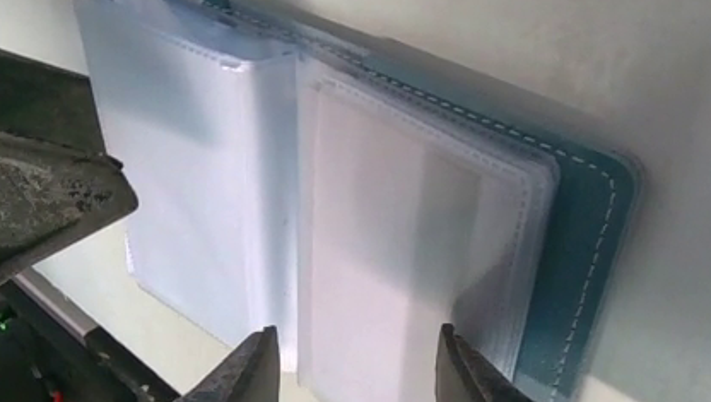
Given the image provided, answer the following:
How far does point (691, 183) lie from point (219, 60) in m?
0.097

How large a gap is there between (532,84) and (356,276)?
63mm

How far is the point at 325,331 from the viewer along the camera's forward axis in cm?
18.6

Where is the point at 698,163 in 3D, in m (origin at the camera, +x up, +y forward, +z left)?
(0.006, 0.111, -0.052)

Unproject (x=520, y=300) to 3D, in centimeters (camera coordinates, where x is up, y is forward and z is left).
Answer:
(-1.9, 13.7, -3.1)

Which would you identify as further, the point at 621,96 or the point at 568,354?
the point at 568,354

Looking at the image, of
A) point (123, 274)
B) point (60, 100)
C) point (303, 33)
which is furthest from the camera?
point (123, 274)

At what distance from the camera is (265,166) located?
0.561 ft

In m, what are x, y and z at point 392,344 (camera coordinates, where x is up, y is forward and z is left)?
(-0.033, 0.169, -0.009)

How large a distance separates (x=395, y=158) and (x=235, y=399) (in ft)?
0.202

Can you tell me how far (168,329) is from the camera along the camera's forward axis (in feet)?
0.934

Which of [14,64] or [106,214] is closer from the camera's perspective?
[106,214]

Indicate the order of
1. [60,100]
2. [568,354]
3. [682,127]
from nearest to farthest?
[682,127] < [568,354] < [60,100]

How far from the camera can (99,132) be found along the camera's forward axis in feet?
0.687

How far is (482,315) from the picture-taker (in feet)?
0.473

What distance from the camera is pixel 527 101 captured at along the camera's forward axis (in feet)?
0.421

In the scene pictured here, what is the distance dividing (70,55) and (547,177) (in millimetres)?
182

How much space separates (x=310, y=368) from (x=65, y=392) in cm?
24.1

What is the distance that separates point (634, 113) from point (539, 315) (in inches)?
1.70

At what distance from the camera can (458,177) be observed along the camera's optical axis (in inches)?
5.34

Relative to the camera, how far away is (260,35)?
0.165 metres

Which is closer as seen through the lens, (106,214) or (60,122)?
(106,214)

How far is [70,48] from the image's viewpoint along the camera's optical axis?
24.5 centimetres
